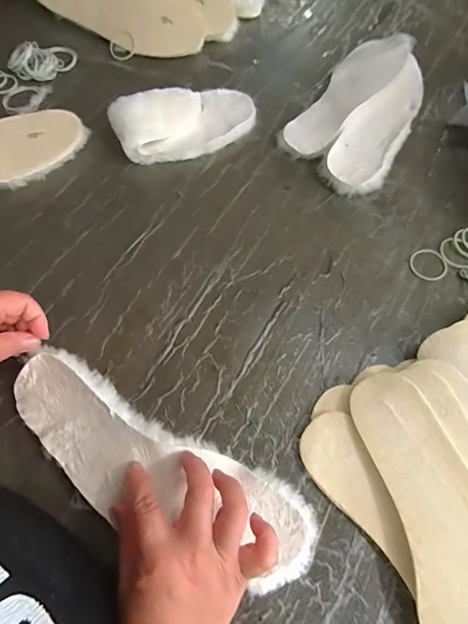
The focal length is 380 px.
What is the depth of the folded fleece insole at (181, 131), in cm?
50.5
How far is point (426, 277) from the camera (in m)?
0.439
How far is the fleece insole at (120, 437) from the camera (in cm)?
32.2
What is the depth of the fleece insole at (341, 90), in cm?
53.7
